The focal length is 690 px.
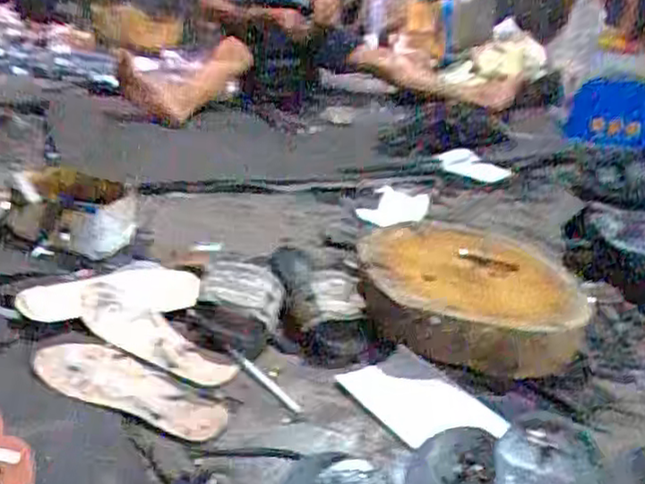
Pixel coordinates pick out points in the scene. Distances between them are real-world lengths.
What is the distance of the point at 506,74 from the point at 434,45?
0.231 meters

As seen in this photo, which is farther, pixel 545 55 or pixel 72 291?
pixel 545 55

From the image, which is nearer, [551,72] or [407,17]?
[407,17]

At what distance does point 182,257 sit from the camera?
1084 mm

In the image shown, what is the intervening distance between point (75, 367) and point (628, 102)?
4.575ft

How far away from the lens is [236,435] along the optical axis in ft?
2.471

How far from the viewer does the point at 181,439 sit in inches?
29.44

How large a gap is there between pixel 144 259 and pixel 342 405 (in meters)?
0.438

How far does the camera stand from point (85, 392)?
2.576ft

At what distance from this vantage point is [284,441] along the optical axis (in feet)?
2.445

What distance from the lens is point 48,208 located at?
110.6 cm

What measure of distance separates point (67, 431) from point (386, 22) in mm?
1523

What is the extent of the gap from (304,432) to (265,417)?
0.161 ft

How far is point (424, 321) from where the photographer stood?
89.8 centimetres

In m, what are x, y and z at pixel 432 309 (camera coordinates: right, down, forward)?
(0.144, 0.089, 0.902)

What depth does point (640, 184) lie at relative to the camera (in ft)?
4.885

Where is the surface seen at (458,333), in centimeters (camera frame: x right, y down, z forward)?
(17.7, 11.9, 89.2)

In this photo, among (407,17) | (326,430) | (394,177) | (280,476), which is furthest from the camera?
(407,17)

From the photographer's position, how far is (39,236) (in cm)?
111.2

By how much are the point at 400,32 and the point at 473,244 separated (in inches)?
40.86

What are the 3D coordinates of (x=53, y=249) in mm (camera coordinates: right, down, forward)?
(-439, 12, 1118)

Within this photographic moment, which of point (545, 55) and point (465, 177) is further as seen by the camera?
point (545, 55)

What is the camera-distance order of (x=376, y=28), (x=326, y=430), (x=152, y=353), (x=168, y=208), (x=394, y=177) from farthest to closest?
1. (x=376, y=28)
2. (x=394, y=177)
3. (x=168, y=208)
4. (x=152, y=353)
5. (x=326, y=430)
